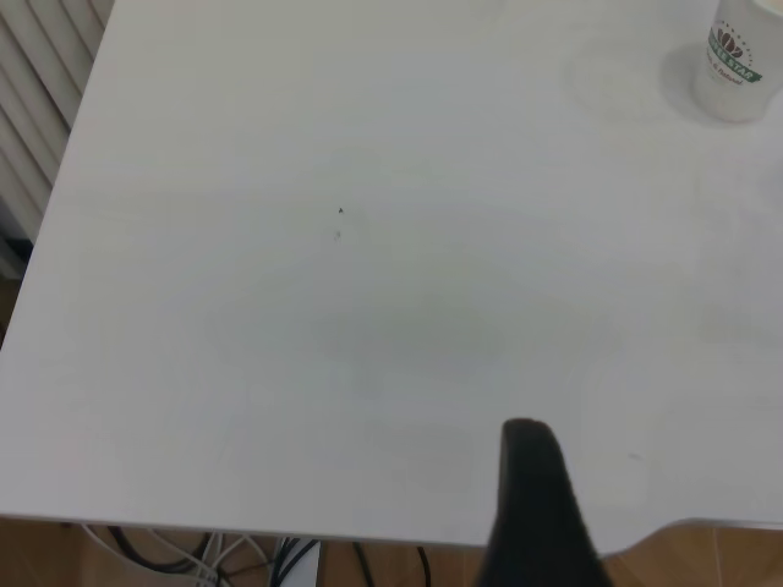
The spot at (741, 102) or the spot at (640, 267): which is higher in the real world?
the spot at (741, 102)
